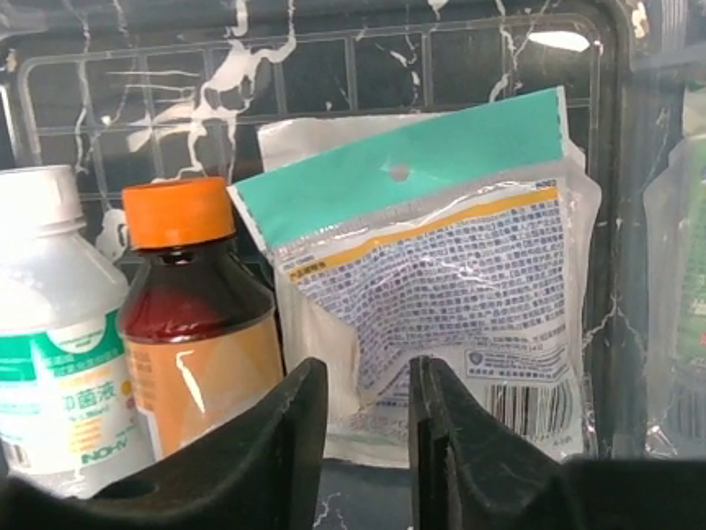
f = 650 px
> how far is the point at (438, 157) from the point at (64, 92) in real life
Approximately 133mm
> Could you estimate how far the point at (438, 157) is from the camera?
Approximately 152mm
> Can you estimate how far the point at (528, 421) is from the point at (283, 388)?
Approximately 77mm
> Which is nearer in depth, the point at (283, 388) or the point at (64, 92)?
The point at (283, 388)
